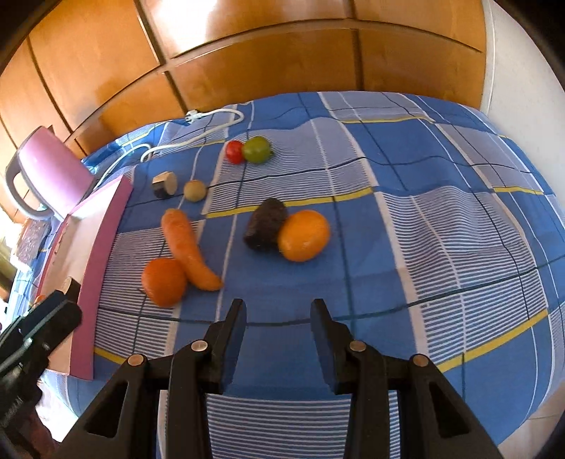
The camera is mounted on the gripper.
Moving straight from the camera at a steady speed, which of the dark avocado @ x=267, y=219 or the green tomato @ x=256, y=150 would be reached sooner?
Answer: The dark avocado.
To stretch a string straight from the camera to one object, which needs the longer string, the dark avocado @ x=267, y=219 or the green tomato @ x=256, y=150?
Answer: The green tomato.
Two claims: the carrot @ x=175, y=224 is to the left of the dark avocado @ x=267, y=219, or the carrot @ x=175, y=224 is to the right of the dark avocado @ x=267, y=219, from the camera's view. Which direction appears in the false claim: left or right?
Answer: Right.
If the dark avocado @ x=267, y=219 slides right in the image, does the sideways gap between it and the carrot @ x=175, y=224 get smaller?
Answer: No.
